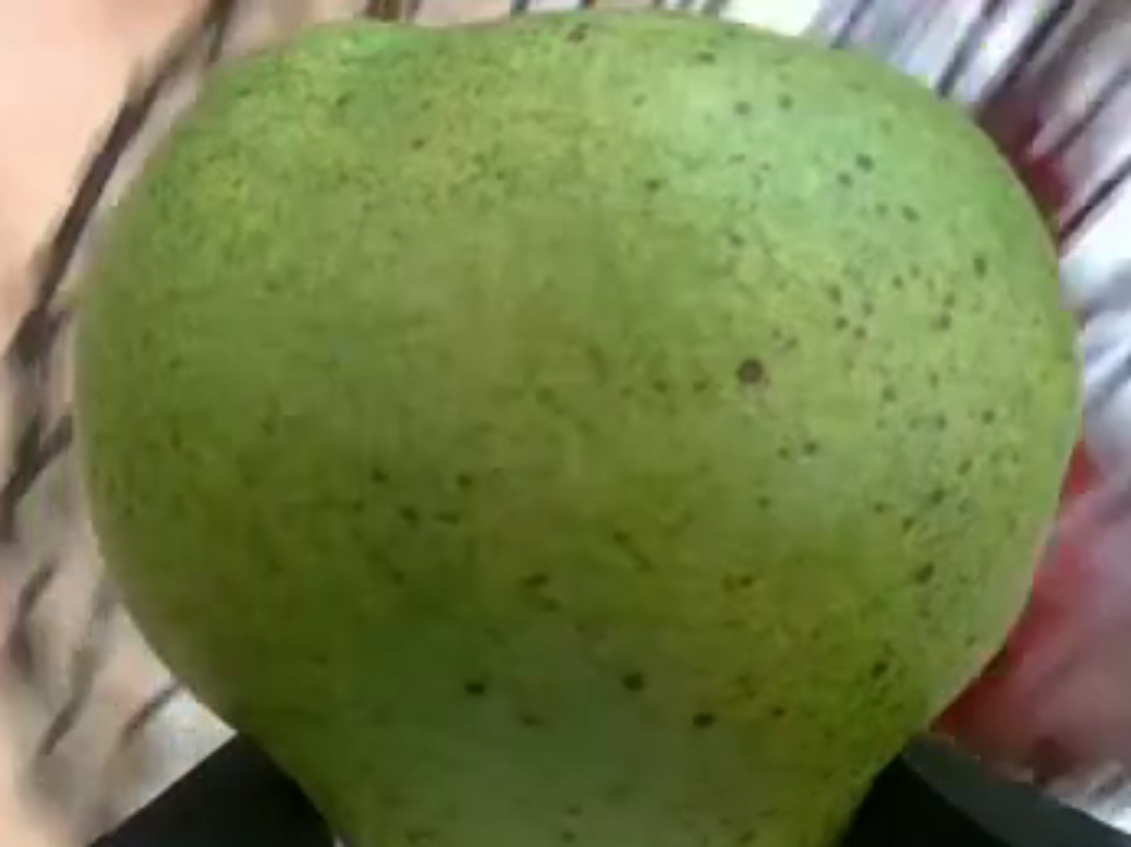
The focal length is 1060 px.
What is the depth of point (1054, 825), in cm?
7.6
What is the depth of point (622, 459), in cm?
6.7
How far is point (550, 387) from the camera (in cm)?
6.6
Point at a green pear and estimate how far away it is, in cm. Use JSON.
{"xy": [576, 518], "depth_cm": 6.8}
